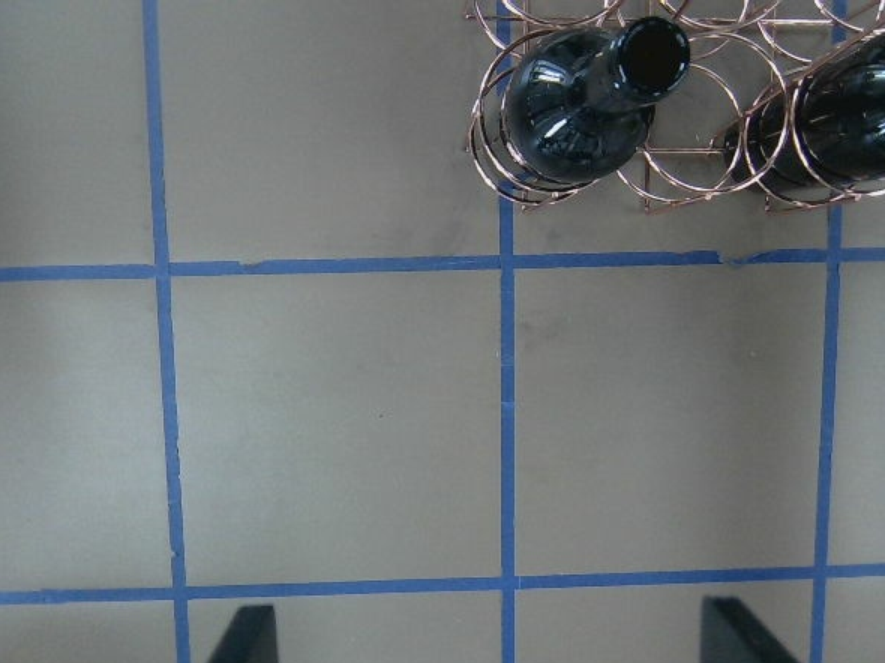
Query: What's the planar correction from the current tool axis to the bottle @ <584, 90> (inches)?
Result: 2.0 inches right / 6.1 inches up
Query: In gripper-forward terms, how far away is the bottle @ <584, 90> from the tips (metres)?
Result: 0.153 metres
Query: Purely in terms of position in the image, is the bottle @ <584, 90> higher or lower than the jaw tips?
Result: higher
